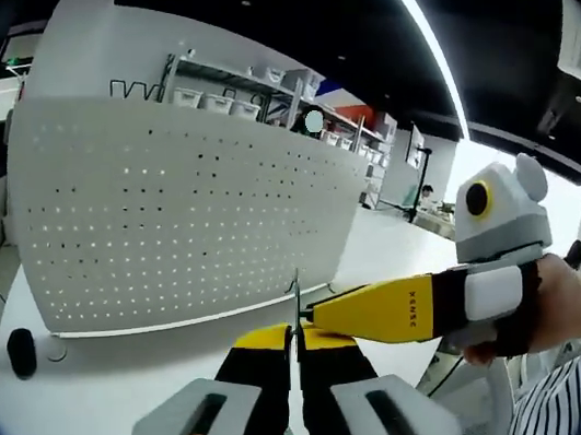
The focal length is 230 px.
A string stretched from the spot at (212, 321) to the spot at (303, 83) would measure 2.98 m.
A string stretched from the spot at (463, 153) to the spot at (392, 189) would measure 2.09 m.
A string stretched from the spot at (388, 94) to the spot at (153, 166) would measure 4.70 m.
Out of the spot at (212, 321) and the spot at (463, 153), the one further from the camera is the spot at (463, 153).
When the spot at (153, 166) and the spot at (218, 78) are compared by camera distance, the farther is the spot at (218, 78).
